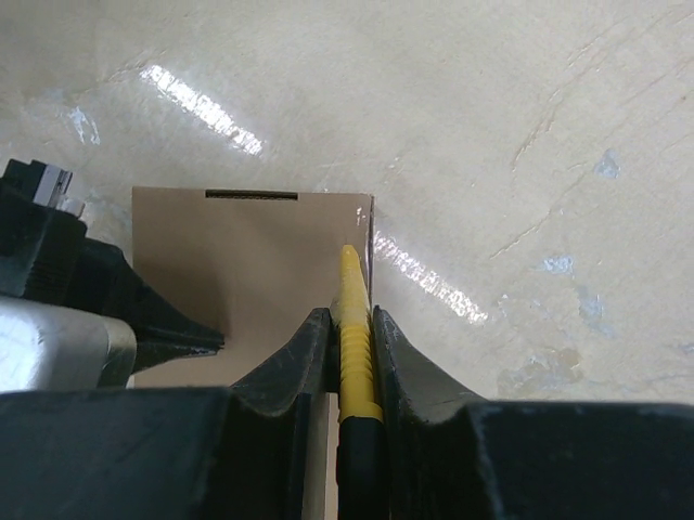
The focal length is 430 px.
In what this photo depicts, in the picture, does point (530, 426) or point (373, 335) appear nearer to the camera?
point (530, 426)

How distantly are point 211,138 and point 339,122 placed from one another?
0.079m

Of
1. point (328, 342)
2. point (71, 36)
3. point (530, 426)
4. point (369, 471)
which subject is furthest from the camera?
point (71, 36)

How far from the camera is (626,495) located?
0.097 ft

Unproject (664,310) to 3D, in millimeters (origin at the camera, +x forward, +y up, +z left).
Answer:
(281, -29, -205)

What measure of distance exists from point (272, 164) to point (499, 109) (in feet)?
0.479

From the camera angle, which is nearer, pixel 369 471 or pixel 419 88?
pixel 369 471

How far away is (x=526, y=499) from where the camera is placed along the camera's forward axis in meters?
0.029

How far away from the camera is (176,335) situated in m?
0.191

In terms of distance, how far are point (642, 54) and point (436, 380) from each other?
0.292 m

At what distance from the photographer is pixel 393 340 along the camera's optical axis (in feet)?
0.362

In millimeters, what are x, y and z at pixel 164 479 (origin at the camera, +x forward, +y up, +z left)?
(30, -15, 14)

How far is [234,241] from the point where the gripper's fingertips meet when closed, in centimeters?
11.1

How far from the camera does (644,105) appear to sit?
0.270m

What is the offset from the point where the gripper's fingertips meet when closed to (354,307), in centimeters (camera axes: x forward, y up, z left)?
(-1.0, 0.5, -0.1)

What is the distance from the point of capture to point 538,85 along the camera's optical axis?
26.6 cm

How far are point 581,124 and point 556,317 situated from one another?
4.94 inches

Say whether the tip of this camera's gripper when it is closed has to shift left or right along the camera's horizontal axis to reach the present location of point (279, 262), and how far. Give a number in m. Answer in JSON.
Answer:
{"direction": "left", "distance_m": 0.041}

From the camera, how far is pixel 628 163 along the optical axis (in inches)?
10.72

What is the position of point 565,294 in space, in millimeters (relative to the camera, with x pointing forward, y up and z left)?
(277, -18, -137)

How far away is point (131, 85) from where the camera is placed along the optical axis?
0.843 ft

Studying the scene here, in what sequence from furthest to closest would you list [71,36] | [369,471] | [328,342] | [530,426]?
[71,36]
[328,342]
[369,471]
[530,426]

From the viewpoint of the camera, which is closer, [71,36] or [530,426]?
[530,426]

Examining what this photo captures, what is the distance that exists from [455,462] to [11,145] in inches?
12.70

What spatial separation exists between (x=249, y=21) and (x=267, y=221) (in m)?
0.128

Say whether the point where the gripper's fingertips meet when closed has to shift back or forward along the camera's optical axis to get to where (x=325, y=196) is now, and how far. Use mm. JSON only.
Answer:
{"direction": "forward", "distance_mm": 84}

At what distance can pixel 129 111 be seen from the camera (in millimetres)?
258
